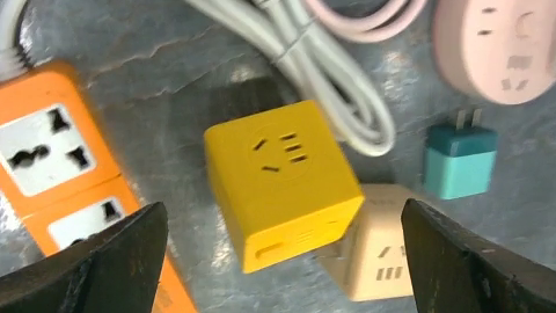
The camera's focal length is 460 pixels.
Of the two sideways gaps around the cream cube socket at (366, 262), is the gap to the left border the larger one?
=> yes
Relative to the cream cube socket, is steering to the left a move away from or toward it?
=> away from
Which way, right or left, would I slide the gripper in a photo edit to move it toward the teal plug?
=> right
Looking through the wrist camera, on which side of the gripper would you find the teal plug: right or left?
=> right
